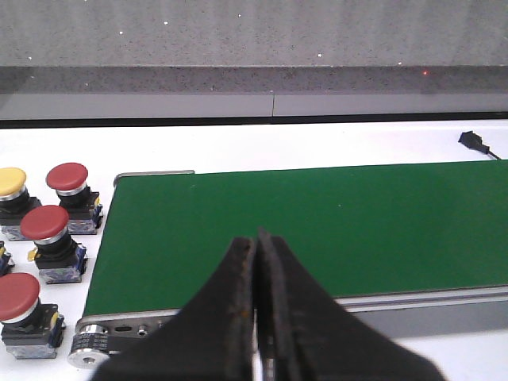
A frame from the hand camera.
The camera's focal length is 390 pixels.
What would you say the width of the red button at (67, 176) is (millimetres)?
36

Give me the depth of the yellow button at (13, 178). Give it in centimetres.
37.5

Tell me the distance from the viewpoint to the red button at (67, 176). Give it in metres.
0.377

